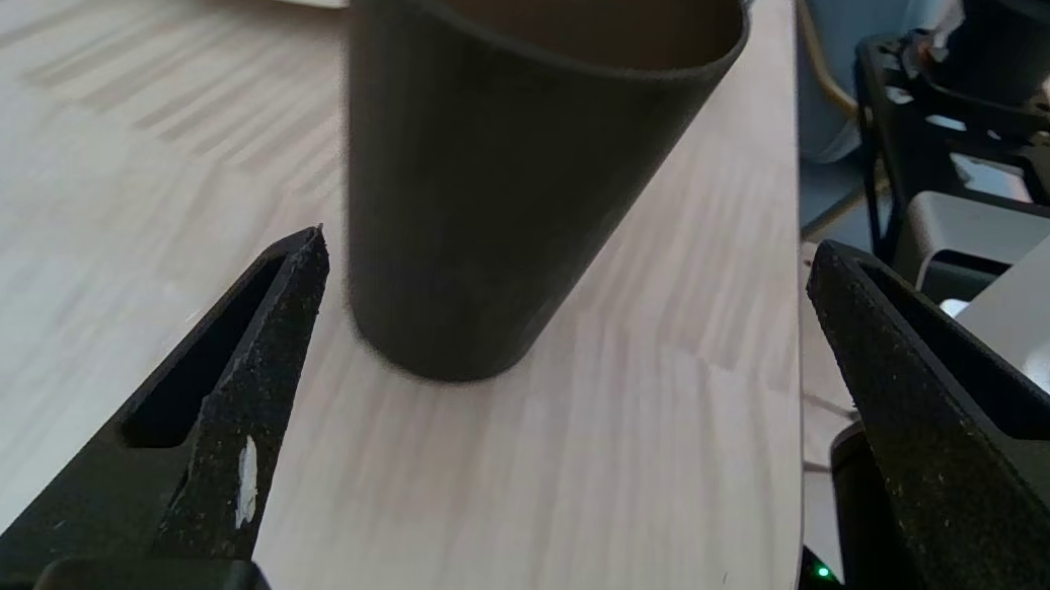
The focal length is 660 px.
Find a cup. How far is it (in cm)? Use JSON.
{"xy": [511, 148], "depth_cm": 12.4}
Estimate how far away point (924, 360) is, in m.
0.094
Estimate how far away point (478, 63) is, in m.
0.111
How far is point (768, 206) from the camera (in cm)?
29.7
